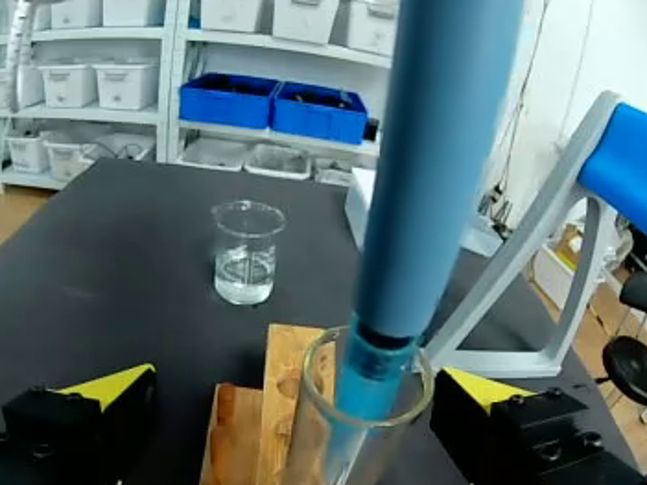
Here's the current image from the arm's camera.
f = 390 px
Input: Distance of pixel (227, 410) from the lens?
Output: Approximately 0.21 m.
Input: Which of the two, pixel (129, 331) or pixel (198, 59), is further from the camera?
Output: Pixel (198, 59).
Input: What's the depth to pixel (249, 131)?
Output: Approximately 1.68 m.
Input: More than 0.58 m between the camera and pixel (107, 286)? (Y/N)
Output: N.
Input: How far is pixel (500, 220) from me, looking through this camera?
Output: Approximately 2.58 m.
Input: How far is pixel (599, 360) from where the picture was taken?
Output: Approximately 1.54 m.
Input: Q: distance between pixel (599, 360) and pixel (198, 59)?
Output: Approximately 2.67 m.
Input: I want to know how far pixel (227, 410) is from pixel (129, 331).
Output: Approximately 0.15 m.
